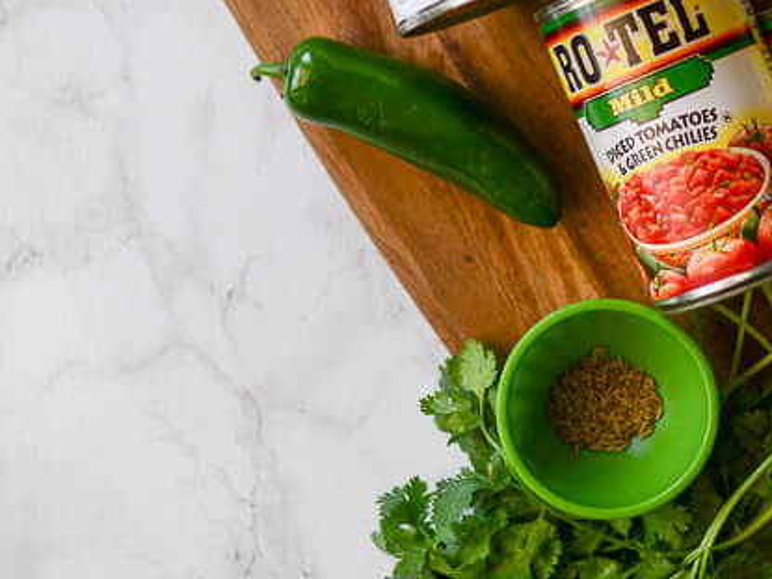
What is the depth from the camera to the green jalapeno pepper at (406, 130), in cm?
66.2
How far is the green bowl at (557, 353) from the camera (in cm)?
65.4
